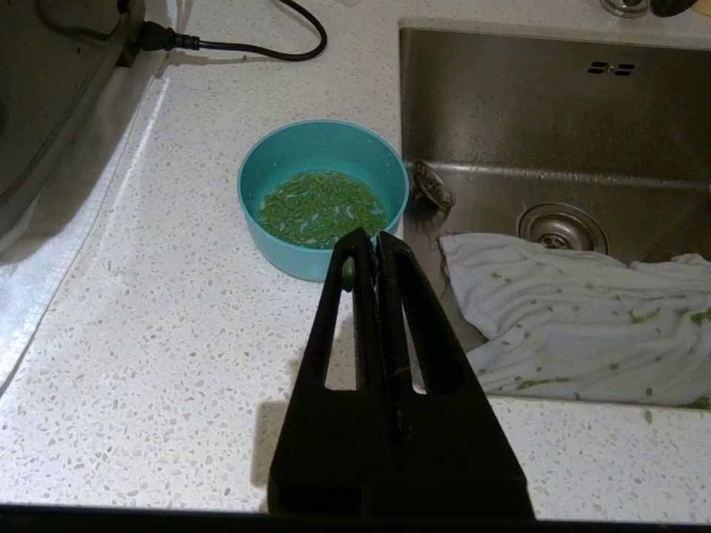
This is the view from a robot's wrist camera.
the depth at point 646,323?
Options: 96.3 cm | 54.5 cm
54.5 cm
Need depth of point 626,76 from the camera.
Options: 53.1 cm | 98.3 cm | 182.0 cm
53.1 cm
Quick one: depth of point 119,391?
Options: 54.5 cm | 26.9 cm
26.9 cm
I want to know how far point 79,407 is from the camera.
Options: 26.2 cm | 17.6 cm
26.2 cm
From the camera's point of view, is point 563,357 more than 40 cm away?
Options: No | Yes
Yes
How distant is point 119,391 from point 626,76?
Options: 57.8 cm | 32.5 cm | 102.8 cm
57.8 cm
